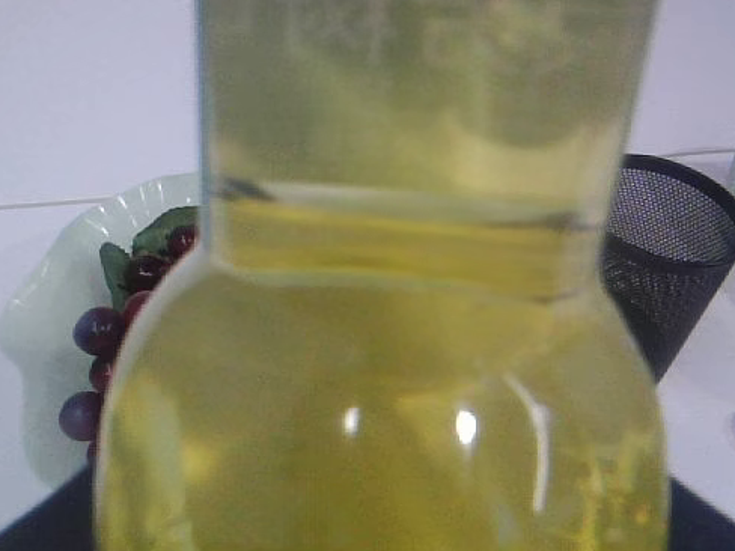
sensor-to-spot at pixel column 3, row 273 distance	40.3 cm
the spot at pixel column 47, row 42 camera range	57.1 cm
the spot at pixel column 667, row 205 depth estimate	38.4 cm
3D distance between the spot at pixel column 91, row 289 and the spot at pixel column 155, row 250	3.4 cm
the spot at pixel column 47, row 334 distance from viewpoint	32.2 cm
real distance the spot at pixel column 47, row 334 to the spot at pixel column 3, row 273	10.4 cm
distance from camera to the spot at pixel column 155, row 250	35.6 cm
